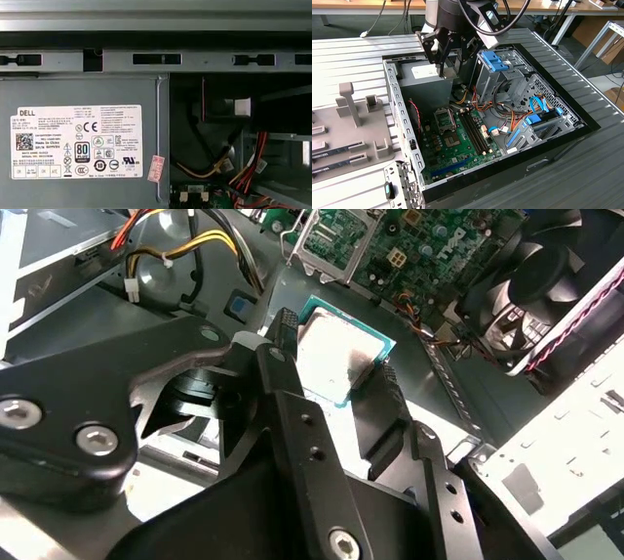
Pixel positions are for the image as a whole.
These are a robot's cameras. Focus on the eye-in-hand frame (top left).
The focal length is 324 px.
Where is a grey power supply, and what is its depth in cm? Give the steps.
Location: (60, 142)
Edge pixels: (60, 78), (60, 208)
Apparent size = 208 - 78 = 130 px
Physical size ~ 7.7 cm
Distance from the camera = focal length * physical size / apparent size = 324 * 7.7 / 130 = 19.2 cm
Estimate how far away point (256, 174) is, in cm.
33.3
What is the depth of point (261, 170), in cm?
30.5
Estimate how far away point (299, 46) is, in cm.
18.1
